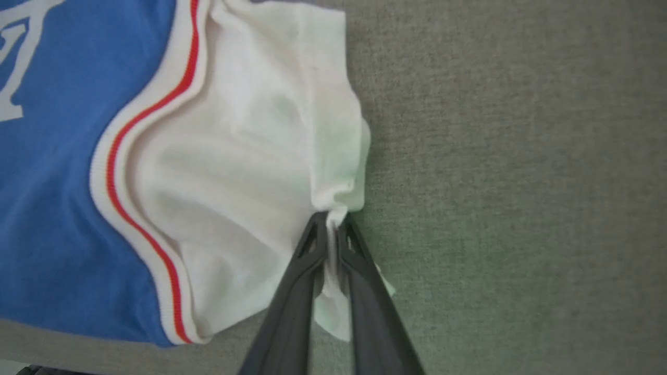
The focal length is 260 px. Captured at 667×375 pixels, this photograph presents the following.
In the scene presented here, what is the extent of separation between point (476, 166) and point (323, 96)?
0.207 feet

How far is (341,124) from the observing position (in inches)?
3.54

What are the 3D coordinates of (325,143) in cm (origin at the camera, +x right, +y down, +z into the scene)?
(-0.2, -1.5, 9.0)

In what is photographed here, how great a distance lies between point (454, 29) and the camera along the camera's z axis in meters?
0.096

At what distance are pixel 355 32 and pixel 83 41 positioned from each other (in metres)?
0.119

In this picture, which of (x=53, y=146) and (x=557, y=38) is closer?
(x=557, y=38)

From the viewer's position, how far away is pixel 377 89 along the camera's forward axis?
9.9 centimetres

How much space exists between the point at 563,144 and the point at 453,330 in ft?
0.274

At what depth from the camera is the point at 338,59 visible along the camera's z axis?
98 mm

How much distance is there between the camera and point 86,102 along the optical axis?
10.9cm

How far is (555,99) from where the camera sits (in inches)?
3.58

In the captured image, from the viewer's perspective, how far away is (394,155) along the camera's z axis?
0.334ft

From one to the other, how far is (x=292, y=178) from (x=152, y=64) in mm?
73

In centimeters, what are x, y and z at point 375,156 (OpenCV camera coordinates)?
(1.8, -1.2, 10.3)

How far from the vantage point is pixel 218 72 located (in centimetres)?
9.9

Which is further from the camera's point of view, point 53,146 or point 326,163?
point 53,146

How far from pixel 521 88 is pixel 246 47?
0.102 m

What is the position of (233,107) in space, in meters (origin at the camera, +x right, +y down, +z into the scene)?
(-0.037, -0.030, 0.098)

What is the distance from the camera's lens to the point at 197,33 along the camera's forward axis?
0.097 m
